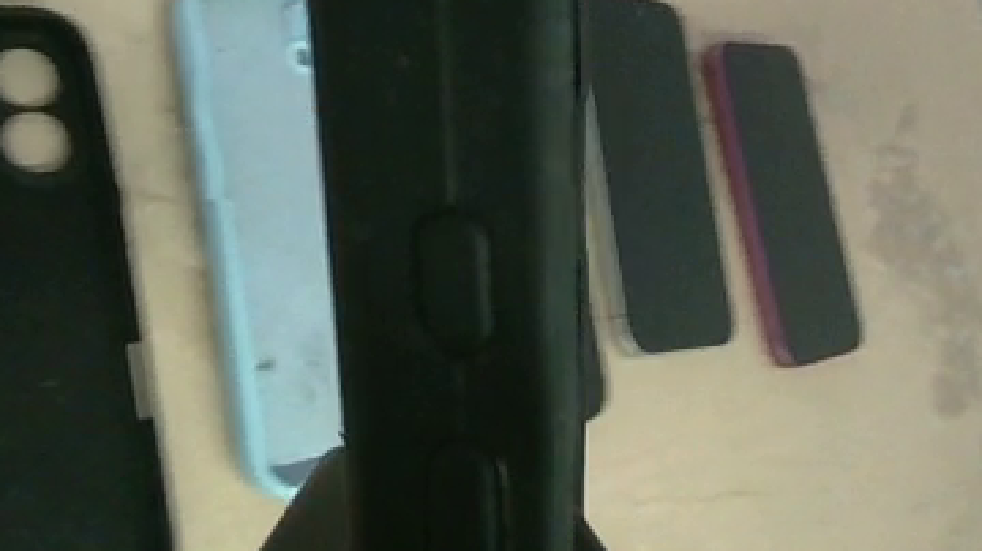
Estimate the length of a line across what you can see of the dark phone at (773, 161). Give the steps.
True size: about 14.5 cm
Endpoints: (747, 45), (820, 361)
Size in pixels = sqrt((820 - 747)^2 + (361 - 45)^2) = 324 px
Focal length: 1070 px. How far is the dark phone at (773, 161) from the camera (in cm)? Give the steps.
Distance = focal length * true size / size in pixels = 1070 * 14.5 / 324 = 47.9 cm
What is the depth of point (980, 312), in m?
0.594
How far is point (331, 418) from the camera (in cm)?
30.4
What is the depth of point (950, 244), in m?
0.595
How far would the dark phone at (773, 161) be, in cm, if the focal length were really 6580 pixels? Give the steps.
Distance = focal length * true size / size in pixels = 6580 * 14.5 / 324 = 294.5 cm
